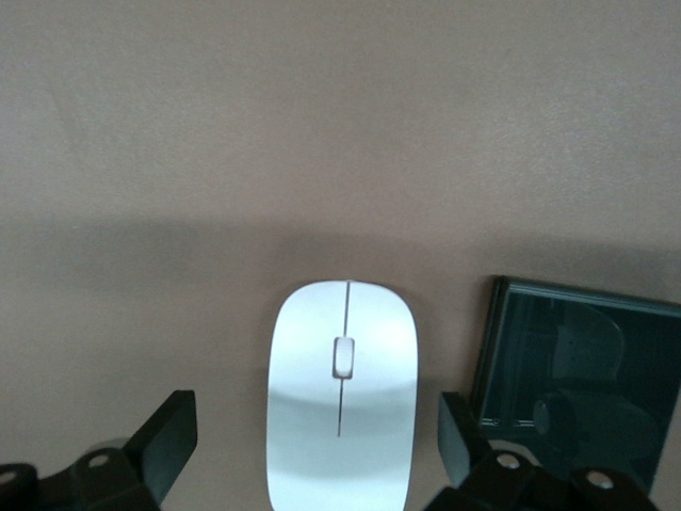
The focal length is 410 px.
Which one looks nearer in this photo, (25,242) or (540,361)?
(540,361)

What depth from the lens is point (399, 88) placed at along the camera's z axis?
0.157m

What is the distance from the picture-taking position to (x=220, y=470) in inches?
7.22

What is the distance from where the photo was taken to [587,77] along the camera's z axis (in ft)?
0.498

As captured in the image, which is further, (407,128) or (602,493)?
(407,128)

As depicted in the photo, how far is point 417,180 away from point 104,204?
12.9 cm

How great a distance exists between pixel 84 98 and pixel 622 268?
0.737 feet

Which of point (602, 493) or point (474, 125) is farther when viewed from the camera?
point (474, 125)

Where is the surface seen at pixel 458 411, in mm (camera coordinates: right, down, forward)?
(39, 51, 134)

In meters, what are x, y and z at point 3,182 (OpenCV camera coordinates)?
(-0.142, -0.030, 0.173)

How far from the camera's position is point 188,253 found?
172 mm

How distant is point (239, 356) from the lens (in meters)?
0.176

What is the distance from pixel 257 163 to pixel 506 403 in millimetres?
134

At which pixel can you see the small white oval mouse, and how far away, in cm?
[342, 395], 15.2 cm

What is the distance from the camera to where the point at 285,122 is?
0.531 feet

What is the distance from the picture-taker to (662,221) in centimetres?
15.6

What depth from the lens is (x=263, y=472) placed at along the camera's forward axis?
0.182m

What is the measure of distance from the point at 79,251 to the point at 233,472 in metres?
0.117
